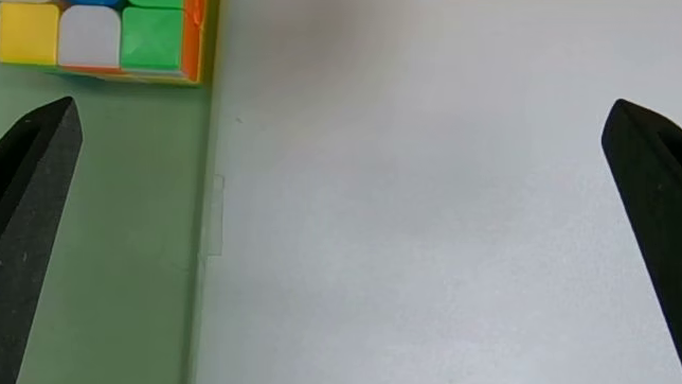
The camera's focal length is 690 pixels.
From the lens, pixel (214,172) is about 25.9 centimetres away.
The camera sees pixel (412,84) at a depth of 26.7 centimetres.
Relative to the camera, pixel (465,50) sits at a depth of 26.9 centimetres.
The z-distance from the camera to pixel (149,238) is 25.8 centimetres.
In the depth comparison of pixel (68,30) and pixel (198,373), the closer one is pixel (68,30).
Pixel (412,84) and pixel (198,373) are 13.7 centimetres apart.
A straight line from pixel (214,172) to pixel (68,30) would be 8.3 centimetres long.
